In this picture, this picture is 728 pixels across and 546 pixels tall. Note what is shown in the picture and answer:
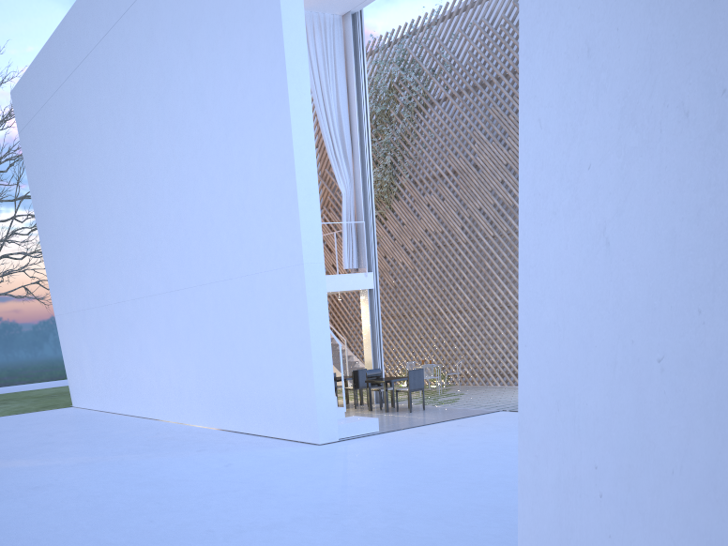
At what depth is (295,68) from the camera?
6621mm

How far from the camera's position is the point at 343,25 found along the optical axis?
9.37 meters

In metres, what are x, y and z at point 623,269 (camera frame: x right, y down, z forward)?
(0.51, 0.00, 1.70)

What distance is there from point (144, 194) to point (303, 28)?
3.11 m

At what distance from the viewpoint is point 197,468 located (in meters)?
5.82

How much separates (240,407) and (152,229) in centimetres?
237

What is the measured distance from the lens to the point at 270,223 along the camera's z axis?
690cm

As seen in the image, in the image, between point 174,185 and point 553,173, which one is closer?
point 553,173

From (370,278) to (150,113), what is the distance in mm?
2653

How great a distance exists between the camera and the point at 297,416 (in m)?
6.73

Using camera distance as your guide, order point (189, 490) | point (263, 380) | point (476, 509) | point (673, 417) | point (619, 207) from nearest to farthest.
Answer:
point (673, 417) → point (619, 207) → point (476, 509) → point (189, 490) → point (263, 380)

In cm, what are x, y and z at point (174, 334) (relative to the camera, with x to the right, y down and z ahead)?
(-205, 59, 881)

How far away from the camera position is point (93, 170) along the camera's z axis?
10308 mm

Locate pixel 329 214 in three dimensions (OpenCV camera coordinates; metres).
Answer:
(-0.50, -0.76, 12.43)

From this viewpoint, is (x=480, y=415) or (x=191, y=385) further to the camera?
(x=191, y=385)

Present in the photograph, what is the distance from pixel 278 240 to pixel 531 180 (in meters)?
5.03

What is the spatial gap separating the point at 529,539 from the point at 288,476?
11.6 feet

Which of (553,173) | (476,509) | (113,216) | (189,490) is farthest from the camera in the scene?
(113,216)

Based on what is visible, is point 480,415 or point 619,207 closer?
point 619,207

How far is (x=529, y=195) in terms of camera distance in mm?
1907

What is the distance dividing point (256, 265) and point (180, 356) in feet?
6.87

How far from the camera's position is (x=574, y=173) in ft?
5.93

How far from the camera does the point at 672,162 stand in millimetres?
1629
